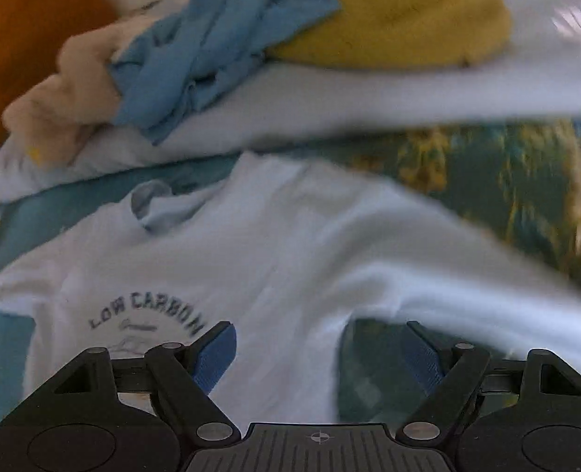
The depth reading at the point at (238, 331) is 0.248 m.
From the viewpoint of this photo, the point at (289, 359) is 0.222 m away.
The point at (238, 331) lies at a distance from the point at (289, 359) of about 0.047 m.
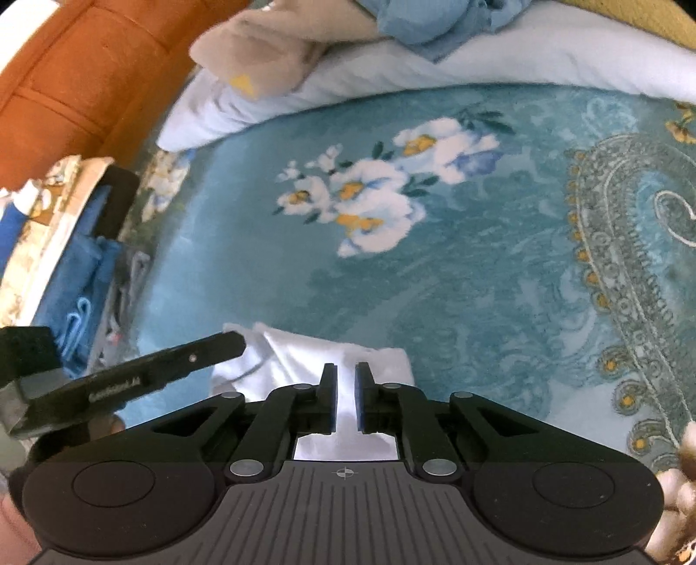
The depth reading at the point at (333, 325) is 0.253 m.
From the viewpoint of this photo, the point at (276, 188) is 0.350 m away.
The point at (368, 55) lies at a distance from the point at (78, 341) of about 0.571 m.
